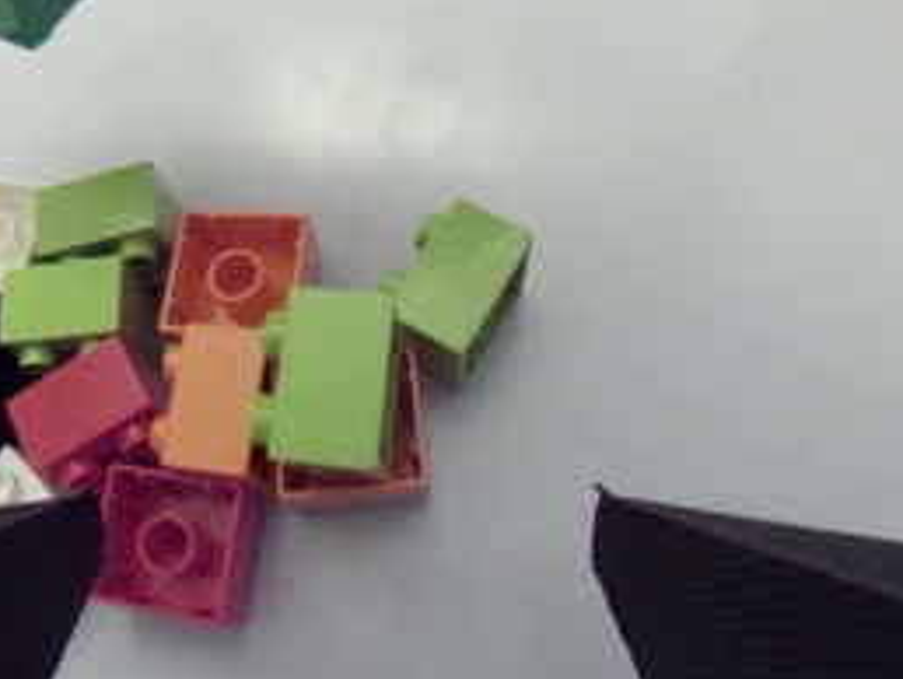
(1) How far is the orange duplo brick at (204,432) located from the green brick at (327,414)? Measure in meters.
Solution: 0.036 meters
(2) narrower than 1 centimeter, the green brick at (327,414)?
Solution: Nope
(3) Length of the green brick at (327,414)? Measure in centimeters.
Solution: 3.1 centimeters
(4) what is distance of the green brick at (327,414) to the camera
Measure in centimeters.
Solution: 13.5 centimeters
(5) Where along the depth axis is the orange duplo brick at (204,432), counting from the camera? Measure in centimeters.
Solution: 16.0 centimeters
